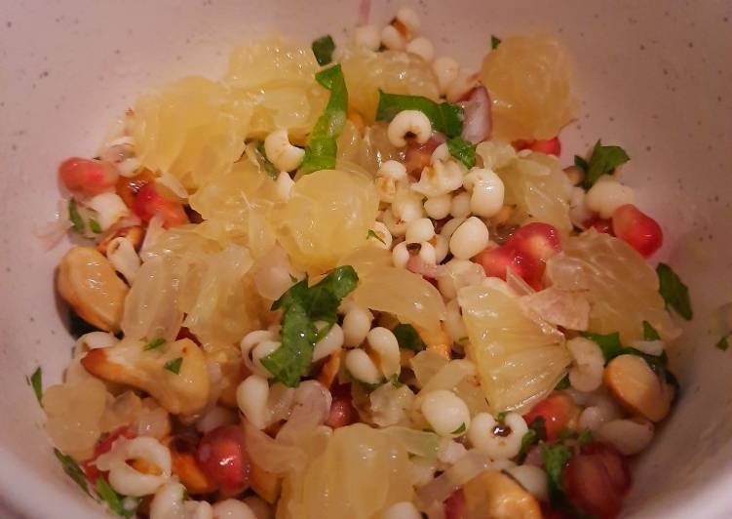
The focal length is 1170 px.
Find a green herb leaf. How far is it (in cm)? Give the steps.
Location: (327, 123)
Edge pixels: (317, 170), (339, 65)
Apparent span = sqrt((339 - 317)**2 + (170 - 65)**2) = 107 px
Physical span ~ 2.0 cm
Depth = focal length * physical span / apparent span = 1170 * 2.0 / 107 = 21.9 cm
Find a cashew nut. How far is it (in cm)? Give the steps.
Location: (156, 372)
Edge pixels: (86, 354), (210, 385)
Apparent span = sqrt((210 - 86)**2 + (385 - 354)**2) = 128 px
Physical span ~ 2.1 cm
Depth = focal length * physical span / apparent span = 1170 * 2.1 / 128 = 19.2 cm
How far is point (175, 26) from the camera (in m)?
0.227
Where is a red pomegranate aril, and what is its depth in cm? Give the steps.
Location: (225, 459)
Edge pixels: (216, 427), (235, 495)
Apparent span = sqrt((235 - 216)**2 + (495 - 427)**2) = 71 px
Physical span ~ 1.1 cm
Depth = focal length * physical span / apparent span = 1170 * 1.1 / 71 = 18.1 cm
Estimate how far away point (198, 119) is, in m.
0.217
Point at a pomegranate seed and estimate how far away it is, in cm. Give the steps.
Location: (87, 176)
Edge pixels: (58, 172), (116, 179)
Apparent span = sqrt((116 - 58)**2 + (179 - 172)**2) = 58 px
Physical span ~ 1.1 cm
Depth = focal length * physical span / apparent span = 1170 * 1.1 / 58 = 22.2 cm
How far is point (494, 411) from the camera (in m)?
0.196
